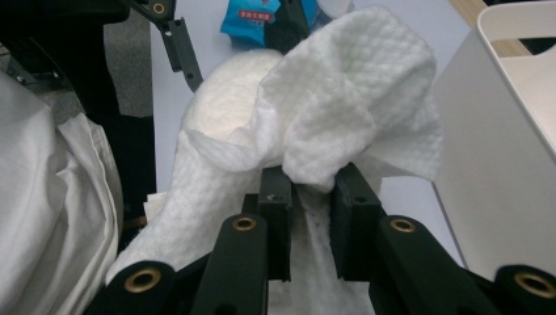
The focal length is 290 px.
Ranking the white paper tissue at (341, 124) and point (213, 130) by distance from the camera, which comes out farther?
That's point (213, 130).
